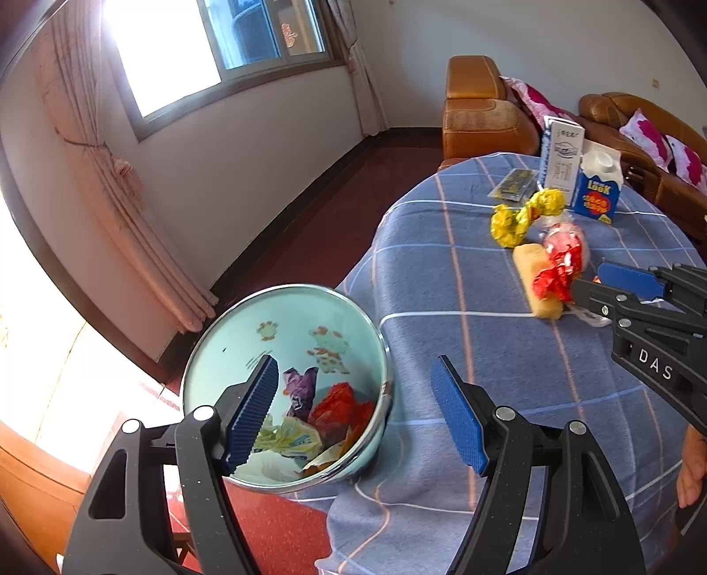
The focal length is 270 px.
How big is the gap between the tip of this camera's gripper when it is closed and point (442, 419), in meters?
0.090

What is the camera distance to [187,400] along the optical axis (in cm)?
22.9

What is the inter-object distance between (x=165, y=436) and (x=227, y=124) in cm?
139.1

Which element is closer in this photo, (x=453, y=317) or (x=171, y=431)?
(x=171, y=431)

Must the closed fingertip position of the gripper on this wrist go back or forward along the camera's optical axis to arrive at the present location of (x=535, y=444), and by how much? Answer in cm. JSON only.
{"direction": "back", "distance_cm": 7.0}

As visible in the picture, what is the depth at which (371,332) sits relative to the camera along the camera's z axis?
247 mm

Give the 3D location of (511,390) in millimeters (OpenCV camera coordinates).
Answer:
(115, 73, 166)

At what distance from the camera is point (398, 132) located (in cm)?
233.3

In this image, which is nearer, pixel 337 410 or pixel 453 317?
pixel 453 317

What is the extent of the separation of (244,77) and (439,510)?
1.723 metres

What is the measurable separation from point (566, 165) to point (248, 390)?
1.447ft

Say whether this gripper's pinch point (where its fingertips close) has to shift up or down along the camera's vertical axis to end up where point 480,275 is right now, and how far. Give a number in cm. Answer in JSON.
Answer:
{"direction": "up", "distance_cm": 5.0}

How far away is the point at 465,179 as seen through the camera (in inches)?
14.95

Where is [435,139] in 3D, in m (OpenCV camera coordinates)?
(0.788, -1.458, 2.259)

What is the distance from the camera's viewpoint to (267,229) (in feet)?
4.757

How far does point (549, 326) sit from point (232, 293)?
1.332 meters

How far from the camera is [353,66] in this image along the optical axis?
68.36 inches

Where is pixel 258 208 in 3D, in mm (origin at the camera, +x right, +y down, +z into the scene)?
(-512, -439, 1364)

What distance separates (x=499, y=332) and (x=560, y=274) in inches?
2.94

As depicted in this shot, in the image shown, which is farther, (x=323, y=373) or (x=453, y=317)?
(x=323, y=373)

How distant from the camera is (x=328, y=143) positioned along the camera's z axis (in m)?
1.820

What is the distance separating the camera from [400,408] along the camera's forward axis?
0.661 ft

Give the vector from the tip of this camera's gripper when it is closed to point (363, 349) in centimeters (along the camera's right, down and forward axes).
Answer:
(1.2, 3.6, 19.0)

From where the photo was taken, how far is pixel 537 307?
205 mm

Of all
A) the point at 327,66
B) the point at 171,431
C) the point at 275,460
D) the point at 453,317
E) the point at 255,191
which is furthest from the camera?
the point at 327,66

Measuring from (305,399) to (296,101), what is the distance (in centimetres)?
171.7

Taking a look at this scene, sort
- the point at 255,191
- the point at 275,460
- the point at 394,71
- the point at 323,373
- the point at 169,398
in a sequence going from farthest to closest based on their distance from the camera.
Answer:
the point at 394,71 → the point at 255,191 → the point at 169,398 → the point at 323,373 → the point at 275,460
